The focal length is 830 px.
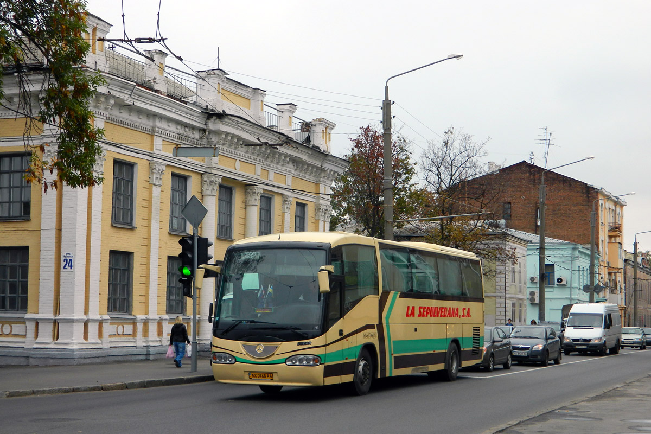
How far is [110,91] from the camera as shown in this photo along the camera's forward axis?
899 inches

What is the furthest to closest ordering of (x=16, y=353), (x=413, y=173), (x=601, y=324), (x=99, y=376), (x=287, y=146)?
(x=413, y=173), (x=601, y=324), (x=287, y=146), (x=16, y=353), (x=99, y=376)

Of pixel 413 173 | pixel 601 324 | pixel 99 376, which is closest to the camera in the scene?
pixel 99 376

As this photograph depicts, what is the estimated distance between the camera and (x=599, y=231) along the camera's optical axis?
258 feet

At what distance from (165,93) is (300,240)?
12.4m

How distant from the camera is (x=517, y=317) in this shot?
64.2 metres

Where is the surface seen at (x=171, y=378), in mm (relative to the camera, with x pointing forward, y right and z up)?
(17797, -3292, -3454)

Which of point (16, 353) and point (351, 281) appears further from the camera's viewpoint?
point (16, 353)

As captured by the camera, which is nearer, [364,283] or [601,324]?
[364,283]

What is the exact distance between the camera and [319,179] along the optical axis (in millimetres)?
35469

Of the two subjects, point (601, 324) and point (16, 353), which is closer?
point (16, 353)

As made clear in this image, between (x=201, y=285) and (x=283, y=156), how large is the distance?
17151 millimetres

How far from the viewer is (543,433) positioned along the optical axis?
10.5 m

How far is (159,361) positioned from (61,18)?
12718mm

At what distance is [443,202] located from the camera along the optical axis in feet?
156

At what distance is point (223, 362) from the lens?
47.4 feet

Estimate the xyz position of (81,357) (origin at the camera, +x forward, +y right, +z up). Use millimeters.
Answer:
(21844, -6384, -3671)

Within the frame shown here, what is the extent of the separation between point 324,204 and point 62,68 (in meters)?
21.9

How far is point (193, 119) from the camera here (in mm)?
27000

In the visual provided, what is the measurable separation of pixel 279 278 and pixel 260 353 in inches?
53.3

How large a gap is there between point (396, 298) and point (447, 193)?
32.3m

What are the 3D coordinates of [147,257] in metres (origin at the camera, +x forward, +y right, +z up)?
(25.33, -5.39, -1.24)

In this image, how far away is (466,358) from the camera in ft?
69.4
